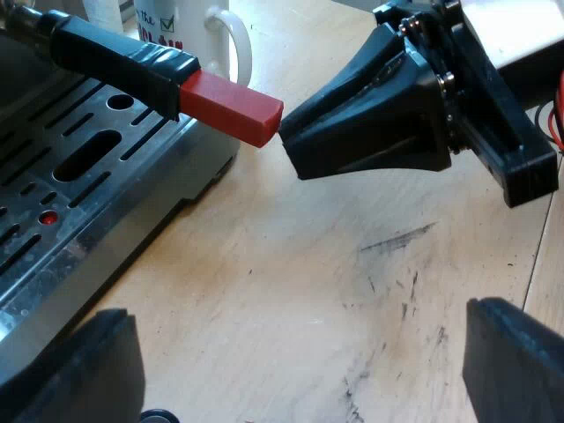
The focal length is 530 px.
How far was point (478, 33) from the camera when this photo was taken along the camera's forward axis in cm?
21.7

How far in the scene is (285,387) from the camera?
12.46 inches

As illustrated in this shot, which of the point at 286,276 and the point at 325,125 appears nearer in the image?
the point at 325,125

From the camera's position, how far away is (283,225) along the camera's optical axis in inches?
15.76

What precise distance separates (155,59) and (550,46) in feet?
0.56

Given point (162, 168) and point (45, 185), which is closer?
point (45, 185)

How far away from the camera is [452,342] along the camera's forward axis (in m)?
0.34

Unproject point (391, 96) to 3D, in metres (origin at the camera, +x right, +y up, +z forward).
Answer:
(0.042, 0.052, 0.219)

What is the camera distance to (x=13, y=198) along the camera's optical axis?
12.72 inches

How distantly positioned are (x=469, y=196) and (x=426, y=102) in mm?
242

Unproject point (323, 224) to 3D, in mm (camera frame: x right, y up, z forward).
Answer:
(26, 0, 404)

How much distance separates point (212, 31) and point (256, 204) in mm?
157

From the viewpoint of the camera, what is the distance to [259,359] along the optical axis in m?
0.33

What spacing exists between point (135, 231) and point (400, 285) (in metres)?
0.18

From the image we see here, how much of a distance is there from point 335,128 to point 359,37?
39.6 cm

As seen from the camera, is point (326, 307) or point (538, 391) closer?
point (538, 391)

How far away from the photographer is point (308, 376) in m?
0.32

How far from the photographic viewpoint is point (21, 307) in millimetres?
278

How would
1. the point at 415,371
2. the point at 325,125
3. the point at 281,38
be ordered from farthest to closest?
the point at 281,38, the point at 415,371, the point at 325,125

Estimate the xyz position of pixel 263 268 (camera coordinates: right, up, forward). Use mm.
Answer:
(-18, -31, 373)

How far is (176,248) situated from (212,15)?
0.20m

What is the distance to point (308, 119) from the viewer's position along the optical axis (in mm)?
251

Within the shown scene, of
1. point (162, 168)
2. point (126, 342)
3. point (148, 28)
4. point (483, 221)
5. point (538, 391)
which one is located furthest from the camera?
point (148, 28)
